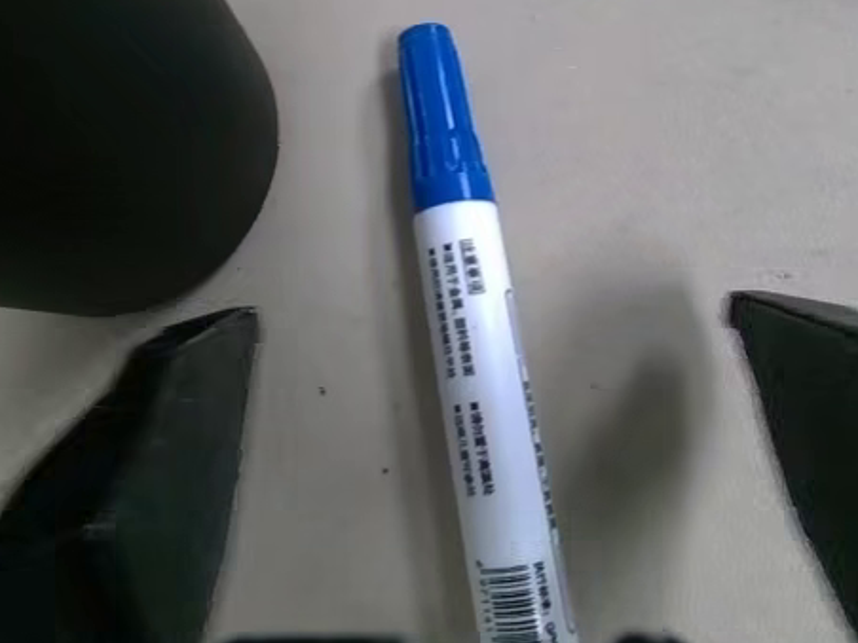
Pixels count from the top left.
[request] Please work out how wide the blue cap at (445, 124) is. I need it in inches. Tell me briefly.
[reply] The breadth of the blue cap at (445, 124) is about 0.4 inches.
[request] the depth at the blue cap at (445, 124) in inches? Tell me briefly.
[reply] The blue cap at (445, 124) has a depth from the camera of 4.8 inches.
